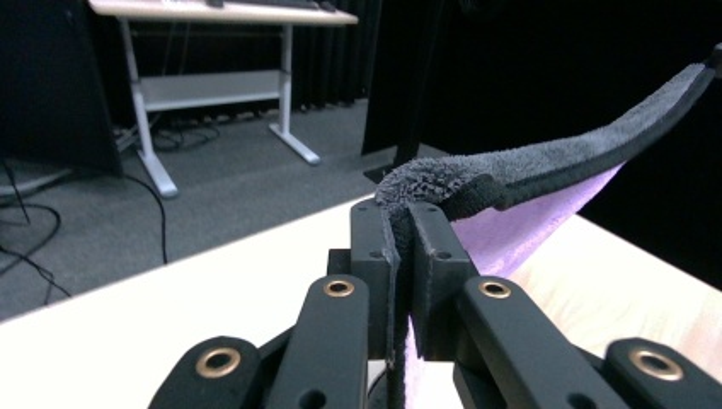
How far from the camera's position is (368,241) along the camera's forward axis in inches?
3.49

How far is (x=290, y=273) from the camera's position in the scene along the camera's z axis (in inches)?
17.25

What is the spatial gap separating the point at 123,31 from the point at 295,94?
4.356 feet

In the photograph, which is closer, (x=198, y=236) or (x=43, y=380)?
(x=43, y=380)

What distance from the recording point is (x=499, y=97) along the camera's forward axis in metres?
1.096

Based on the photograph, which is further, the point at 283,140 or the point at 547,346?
the point at 283,140

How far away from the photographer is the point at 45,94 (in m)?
1.348

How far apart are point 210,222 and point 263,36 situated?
1.284 metres

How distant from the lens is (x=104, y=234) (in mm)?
1479

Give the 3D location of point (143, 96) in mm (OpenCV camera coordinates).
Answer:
(-1113, -556, 1881)

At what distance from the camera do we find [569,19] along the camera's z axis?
2.944 ft

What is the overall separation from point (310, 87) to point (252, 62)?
0.616 m

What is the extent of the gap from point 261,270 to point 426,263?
38.4 cm

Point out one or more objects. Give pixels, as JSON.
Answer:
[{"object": "dark-bound hem", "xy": [569, 176]}]

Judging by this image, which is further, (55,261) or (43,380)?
(55,261)

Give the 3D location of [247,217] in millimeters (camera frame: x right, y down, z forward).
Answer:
(-526, 57, 1714)

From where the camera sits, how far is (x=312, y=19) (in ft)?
5.955

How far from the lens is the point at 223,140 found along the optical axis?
7.559 feet
